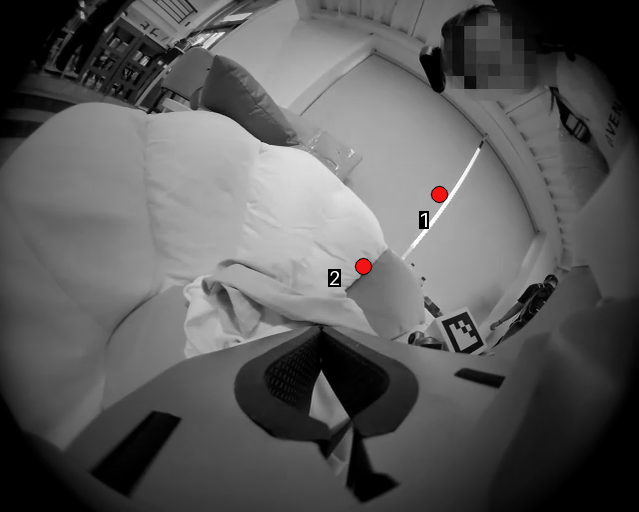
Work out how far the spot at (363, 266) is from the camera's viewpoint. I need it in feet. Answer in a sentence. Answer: It's roughly 1.3 ft from the lens.
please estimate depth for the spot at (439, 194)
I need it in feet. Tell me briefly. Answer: Looks like 4.3 ft.
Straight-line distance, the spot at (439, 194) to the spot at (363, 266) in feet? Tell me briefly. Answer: Looks like 5.3 ft.
